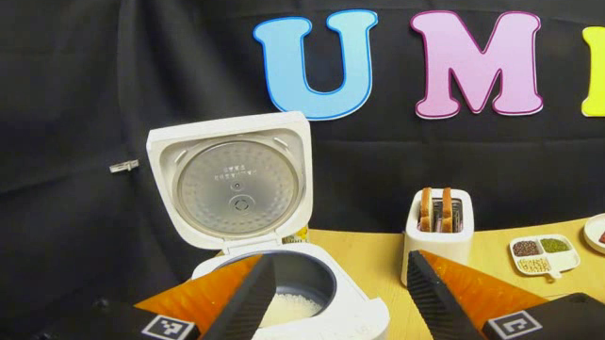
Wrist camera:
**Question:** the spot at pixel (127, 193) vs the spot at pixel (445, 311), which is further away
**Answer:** the spot at pixel (127, 193)

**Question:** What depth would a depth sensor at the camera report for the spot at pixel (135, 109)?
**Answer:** 88.8 centimeters

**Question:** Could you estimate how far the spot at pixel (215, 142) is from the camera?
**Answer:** 40.9 centimeters

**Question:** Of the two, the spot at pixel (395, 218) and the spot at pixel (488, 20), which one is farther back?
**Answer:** the spot at pixel (395, 218)

